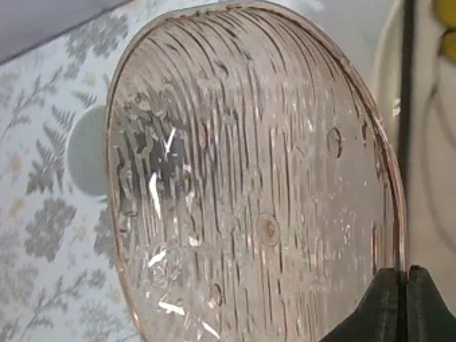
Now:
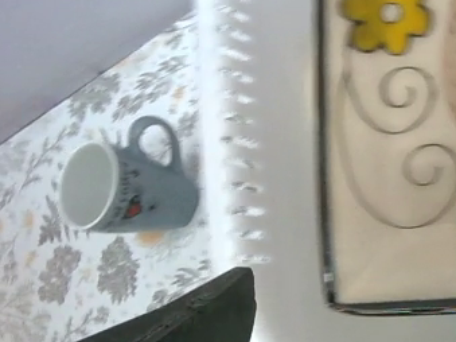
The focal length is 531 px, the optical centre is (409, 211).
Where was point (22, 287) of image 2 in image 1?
[5, 236]
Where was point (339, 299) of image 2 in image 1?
hidden
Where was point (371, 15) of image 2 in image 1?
out of view
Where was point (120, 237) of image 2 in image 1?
hidden
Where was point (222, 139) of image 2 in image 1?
hidden
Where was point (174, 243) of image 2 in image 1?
hidden
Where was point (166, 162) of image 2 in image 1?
hidden
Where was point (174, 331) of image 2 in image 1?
on the gripper
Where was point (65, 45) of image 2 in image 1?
out of view
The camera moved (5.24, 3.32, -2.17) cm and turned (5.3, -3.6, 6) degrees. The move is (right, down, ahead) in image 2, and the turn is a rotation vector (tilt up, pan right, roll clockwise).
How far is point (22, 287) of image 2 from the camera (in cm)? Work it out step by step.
Same point in image 1: (5, 236)
Lens distortion: too large to triangulate
Estimated depth ≈ 55.7 cm
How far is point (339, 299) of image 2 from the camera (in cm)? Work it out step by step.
Same point in image 1: hidden, so can't triangulate
Estimated depth ≈ 23.9 cm
